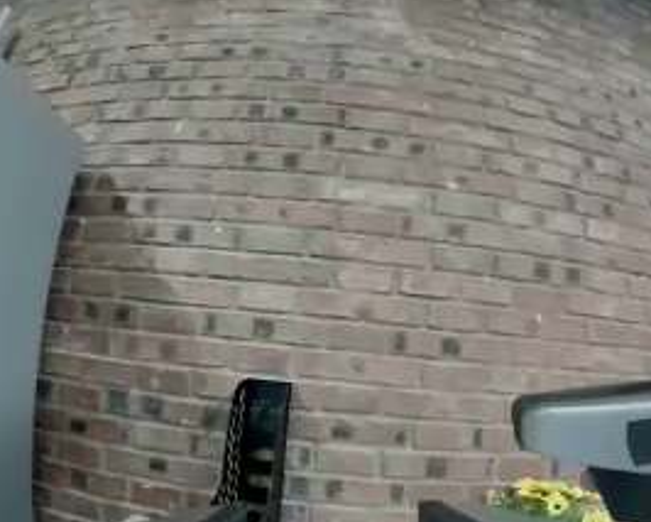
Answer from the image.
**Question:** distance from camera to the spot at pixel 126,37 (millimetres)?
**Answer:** about 868 millimetres

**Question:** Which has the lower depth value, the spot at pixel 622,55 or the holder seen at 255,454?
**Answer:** the holder seen at 255,454

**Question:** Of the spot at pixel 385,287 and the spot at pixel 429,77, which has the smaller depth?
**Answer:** the spot at pixel 385,287

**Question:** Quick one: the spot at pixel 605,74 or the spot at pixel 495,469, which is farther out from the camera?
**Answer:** the spot at pixel 605,74

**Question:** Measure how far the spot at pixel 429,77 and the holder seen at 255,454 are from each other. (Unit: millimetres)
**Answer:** about 900 millimetres

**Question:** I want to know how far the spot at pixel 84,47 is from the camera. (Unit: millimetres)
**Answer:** about 865 millimetres

